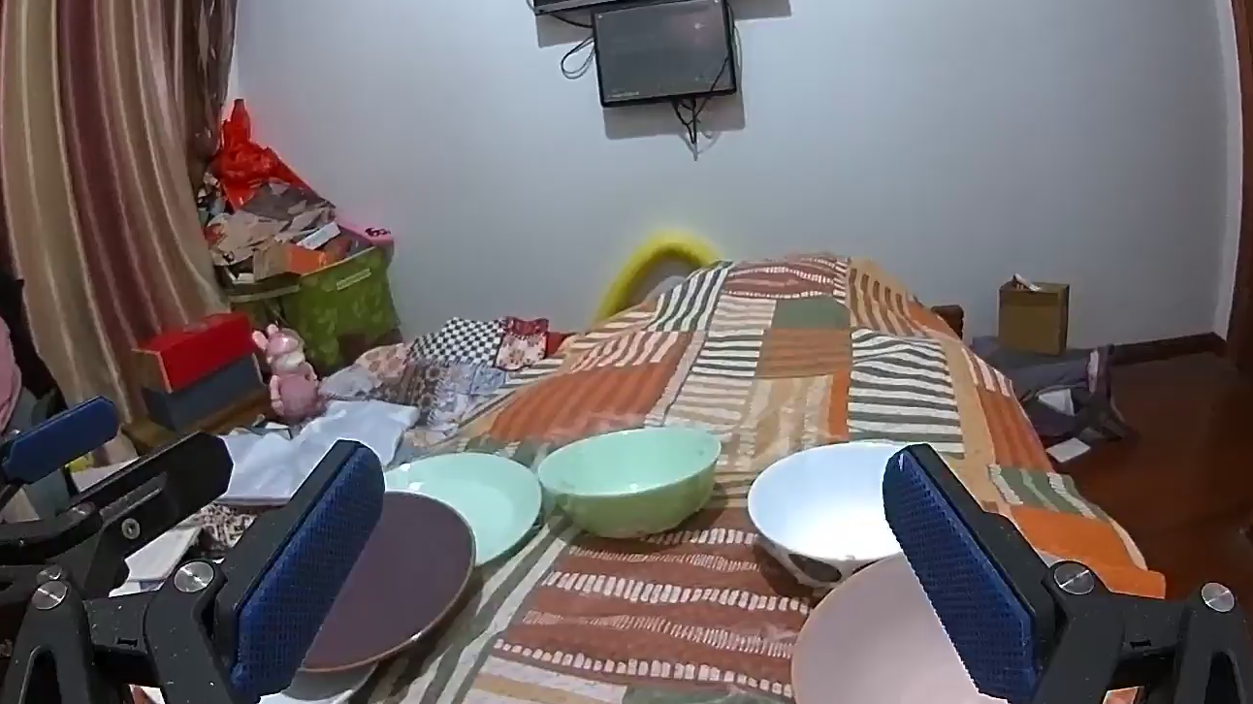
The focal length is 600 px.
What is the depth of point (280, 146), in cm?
203.1
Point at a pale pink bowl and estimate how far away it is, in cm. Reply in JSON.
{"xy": [886, 698], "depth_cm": 22.5}
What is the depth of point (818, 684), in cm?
22.3
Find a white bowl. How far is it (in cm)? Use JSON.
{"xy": [817, 510], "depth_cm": 40.6}
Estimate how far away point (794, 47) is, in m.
1.59
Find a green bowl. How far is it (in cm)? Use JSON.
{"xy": [617, 465], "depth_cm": 50.7}
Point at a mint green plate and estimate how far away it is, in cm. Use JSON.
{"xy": [493, 492], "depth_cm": 50.6}
